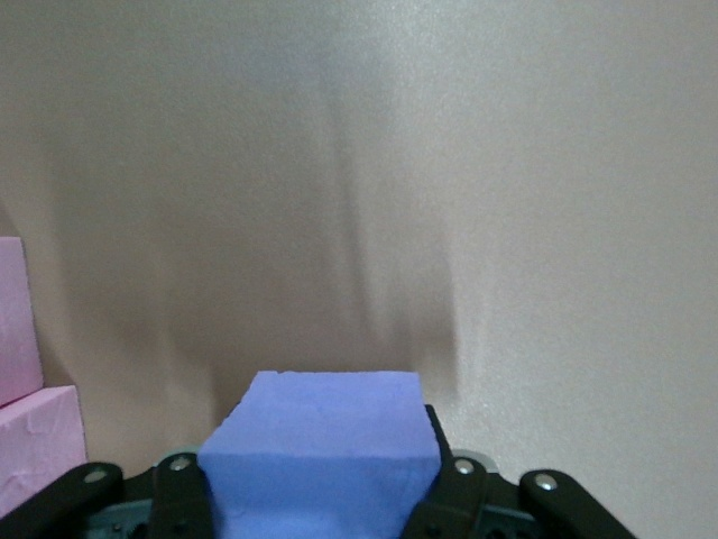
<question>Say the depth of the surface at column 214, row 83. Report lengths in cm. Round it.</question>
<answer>16</answer>
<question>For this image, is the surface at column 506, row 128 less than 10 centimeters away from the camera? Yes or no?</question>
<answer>No</answer>
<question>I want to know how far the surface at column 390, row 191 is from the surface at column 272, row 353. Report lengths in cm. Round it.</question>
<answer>8</answer>
